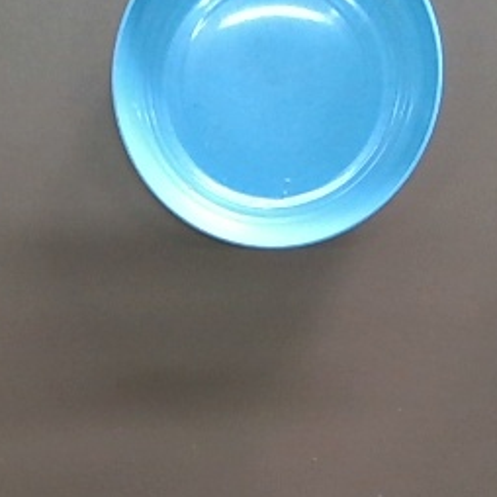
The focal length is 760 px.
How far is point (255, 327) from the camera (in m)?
0.536
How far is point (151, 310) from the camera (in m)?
0.531
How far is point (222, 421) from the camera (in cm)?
56.2
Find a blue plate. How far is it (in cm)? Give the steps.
Location: (278, 65)
Opposite edges: (112, 74), (441, 74)
Apparent span = 441 - 112 = 329 px
True span ~ 19.7 cm
Depth = focal length * true span / apparent span = 760 * 19.7 / 329 = 45.5 cm
